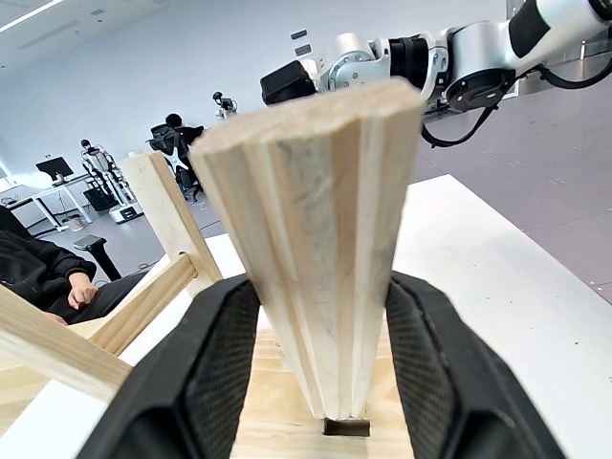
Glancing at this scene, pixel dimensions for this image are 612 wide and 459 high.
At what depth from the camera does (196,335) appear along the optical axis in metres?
0.063

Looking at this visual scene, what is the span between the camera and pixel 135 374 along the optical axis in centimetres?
5.6

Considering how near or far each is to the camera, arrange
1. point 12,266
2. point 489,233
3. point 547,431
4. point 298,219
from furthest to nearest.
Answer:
point 12,266
point 489,233
point 298,219
point 547,431

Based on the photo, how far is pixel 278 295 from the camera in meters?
0.088

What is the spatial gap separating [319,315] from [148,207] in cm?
21.3

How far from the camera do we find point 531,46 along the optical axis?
271 millimetres

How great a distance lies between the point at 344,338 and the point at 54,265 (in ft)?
4.117

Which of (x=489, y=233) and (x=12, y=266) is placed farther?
(x=12, y=266)

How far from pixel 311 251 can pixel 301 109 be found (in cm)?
3.3

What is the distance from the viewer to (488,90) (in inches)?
12.10

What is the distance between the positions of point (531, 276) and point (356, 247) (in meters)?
0.345

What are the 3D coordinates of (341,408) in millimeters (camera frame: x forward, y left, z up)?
(135, -12, -72)

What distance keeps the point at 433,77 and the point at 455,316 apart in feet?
1.088

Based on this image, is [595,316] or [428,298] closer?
[428,298]

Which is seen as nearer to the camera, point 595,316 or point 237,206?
point 237,206

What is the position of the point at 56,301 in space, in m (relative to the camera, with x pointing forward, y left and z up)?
(0.929, 0.833, -0.156)

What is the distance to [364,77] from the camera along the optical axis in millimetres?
312

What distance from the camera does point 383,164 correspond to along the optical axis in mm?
62

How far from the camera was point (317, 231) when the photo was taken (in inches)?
2.74

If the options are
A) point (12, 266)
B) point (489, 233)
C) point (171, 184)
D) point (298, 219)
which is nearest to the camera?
point (298, 219)

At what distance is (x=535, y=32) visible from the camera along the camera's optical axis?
260mm

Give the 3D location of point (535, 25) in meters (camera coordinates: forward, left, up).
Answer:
(0.257, -0.197, 0.205)

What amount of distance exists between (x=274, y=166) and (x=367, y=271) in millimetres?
38
